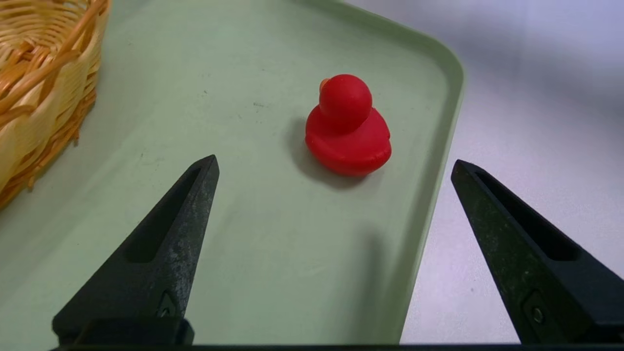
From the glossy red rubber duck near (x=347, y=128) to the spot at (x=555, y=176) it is 139 mm.
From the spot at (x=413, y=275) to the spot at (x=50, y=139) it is 186 mm.
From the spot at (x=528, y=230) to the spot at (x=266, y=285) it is 103 mm.
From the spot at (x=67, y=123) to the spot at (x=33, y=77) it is 41 mm.
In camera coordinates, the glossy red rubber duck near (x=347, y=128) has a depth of 158 mm.
